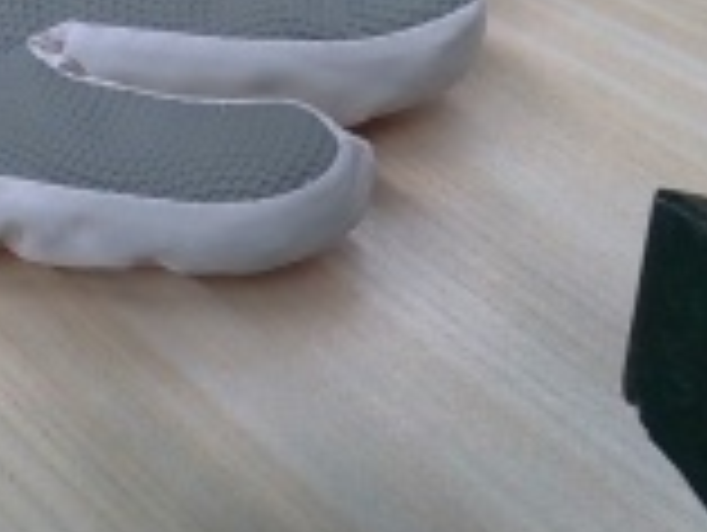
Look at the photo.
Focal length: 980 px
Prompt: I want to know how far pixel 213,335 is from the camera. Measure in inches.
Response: 6.0

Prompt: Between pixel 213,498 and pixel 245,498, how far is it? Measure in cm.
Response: 0.4

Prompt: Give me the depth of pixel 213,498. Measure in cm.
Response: 14.2

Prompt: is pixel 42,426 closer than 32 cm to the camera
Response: Yes.

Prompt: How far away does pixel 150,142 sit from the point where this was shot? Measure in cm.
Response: 13.8

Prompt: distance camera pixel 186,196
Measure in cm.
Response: 13.6

